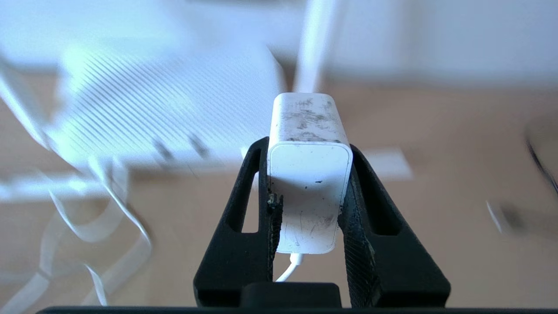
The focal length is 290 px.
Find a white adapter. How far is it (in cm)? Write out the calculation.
Location: (309, 174)
Endpoints: (267, 173), (349, 175)
Apparent size = √((349 - 267)² + (175 - 173)²) = 82 px
True size ≈ 2.9 cm
Distance = focal length × true size / apparent size = 290 × 2.9 / 82 = 10.3 cm
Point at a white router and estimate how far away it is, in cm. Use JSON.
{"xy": [165, 114], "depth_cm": 26.2}
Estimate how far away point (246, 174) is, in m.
0.105
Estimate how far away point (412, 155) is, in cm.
31.0
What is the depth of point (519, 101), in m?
0.372
